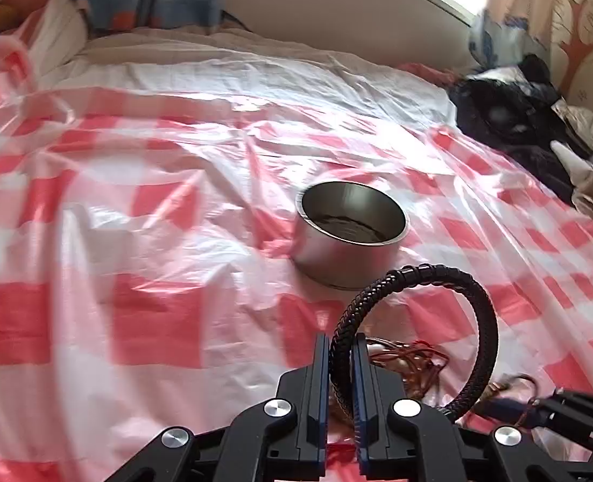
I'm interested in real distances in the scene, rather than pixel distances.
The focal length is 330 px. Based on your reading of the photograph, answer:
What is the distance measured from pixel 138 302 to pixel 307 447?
0.150 m

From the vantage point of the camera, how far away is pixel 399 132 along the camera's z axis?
1.973 ft

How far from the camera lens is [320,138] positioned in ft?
1.607

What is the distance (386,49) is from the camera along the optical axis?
1.100 m

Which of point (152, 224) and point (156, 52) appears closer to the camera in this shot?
point (152, 224)

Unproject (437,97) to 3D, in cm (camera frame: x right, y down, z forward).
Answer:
(45.9, -49.3, 97.2)

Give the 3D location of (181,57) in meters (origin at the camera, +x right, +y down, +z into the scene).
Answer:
(-0.269, -0.413, 0.638)

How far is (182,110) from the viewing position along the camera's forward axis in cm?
43.2

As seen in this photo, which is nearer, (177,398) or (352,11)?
(177,398)

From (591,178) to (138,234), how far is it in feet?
2.796

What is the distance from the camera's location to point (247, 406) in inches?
6.42

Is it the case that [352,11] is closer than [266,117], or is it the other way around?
[266,117]

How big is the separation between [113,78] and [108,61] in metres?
0.107

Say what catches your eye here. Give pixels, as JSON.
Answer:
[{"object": "black braided bracelet", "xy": [482, 317]}]

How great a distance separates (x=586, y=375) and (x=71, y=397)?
0.389 m

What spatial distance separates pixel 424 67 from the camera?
1083mm

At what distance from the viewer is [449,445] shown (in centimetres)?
5.7

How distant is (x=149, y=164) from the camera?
28.7 centimetres
